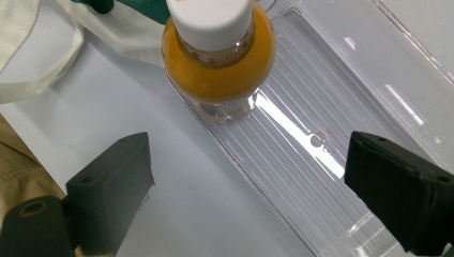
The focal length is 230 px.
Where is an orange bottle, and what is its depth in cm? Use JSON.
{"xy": [217, 38], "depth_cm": 7.9}
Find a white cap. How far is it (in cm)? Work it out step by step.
Pixel: (212, 21)
Opposite edges: (176, 25), (248, 25)
Span in the image = 248 - 176 = 72 px
True span: about 2.5 cm
Distance from the camera = focal length * true span / span in the image = 230 * 2.5 / 72 = 8.0 cm
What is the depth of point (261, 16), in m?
0.104
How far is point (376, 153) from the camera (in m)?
0.078
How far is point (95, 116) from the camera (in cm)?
25.2
